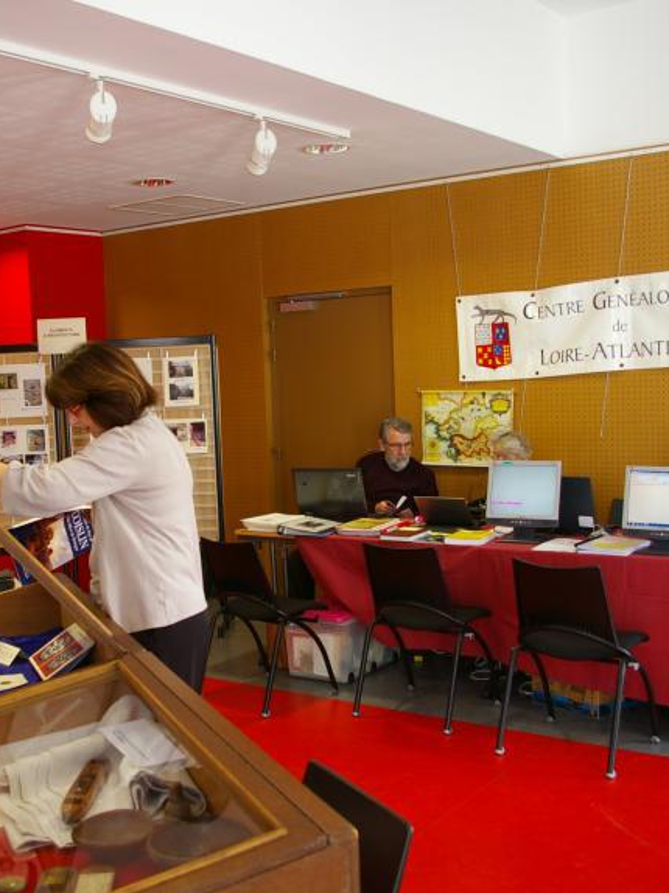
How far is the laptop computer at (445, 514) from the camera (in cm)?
521.9
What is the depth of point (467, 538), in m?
4.848
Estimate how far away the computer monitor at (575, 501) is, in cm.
501.2
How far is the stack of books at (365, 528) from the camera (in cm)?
529.7
